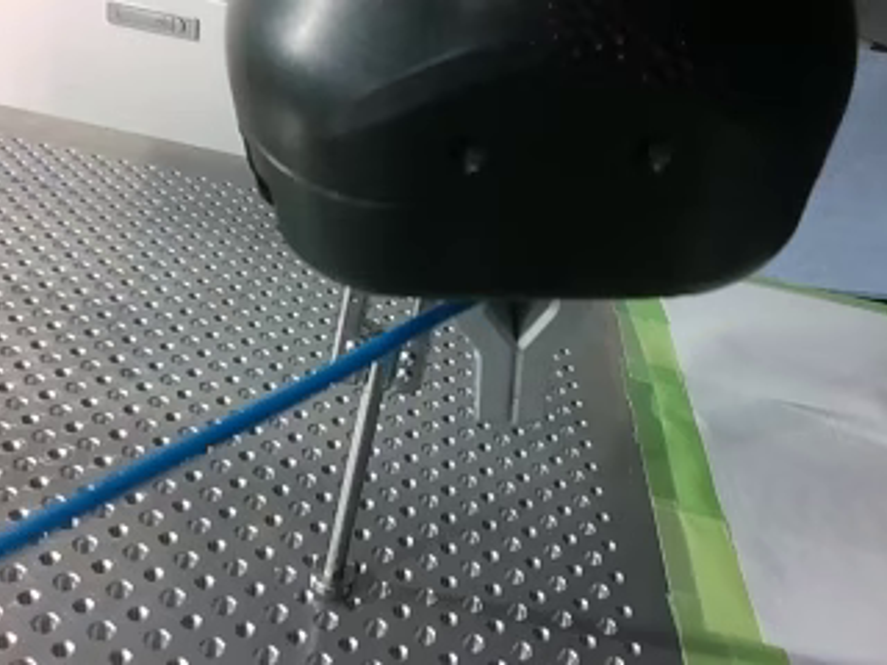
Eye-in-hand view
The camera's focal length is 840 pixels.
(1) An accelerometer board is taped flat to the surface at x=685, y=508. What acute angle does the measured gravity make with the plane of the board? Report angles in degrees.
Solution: 90 degrees
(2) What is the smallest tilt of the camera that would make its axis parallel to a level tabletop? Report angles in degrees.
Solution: 29 degrees
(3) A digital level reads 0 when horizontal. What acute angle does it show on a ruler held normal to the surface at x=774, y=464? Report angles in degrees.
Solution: 87 degrees
